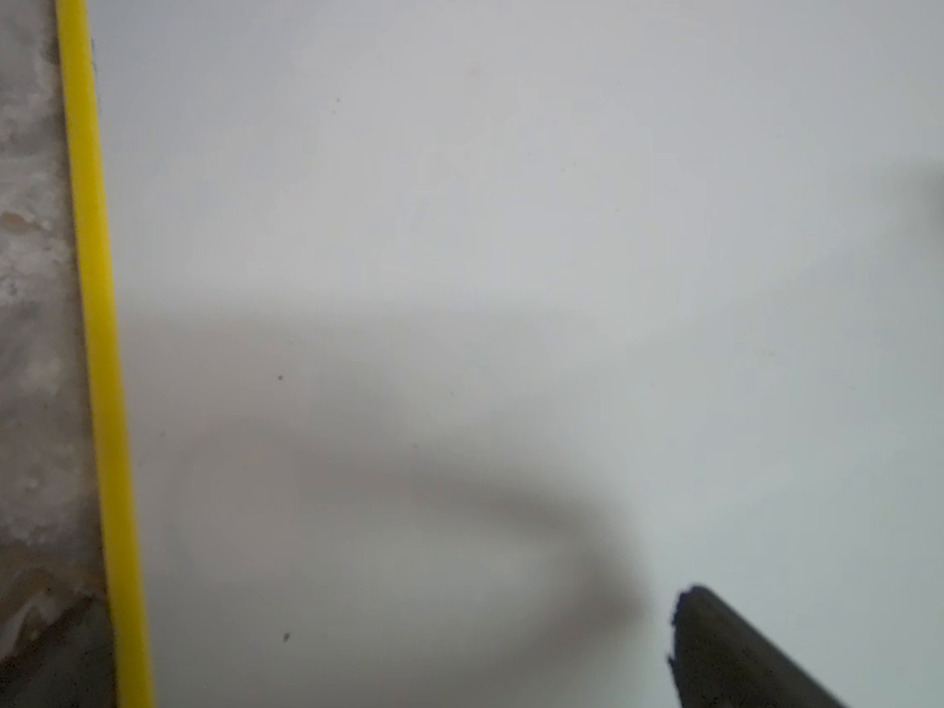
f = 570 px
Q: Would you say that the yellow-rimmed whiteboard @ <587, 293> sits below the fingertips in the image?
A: No.
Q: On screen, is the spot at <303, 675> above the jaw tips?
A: No.
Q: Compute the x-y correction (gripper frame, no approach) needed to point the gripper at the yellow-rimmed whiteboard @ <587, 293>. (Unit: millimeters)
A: Shift 37 mm to the right and 39 mm up.
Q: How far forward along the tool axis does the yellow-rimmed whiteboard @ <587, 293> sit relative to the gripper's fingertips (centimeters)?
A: I'd say 3.4 cm.
